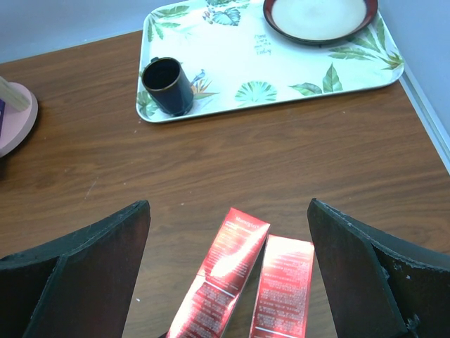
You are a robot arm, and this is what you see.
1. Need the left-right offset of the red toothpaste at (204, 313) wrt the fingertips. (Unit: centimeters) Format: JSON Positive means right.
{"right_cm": -2.8}
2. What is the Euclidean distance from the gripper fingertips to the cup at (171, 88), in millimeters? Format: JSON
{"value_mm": 301}
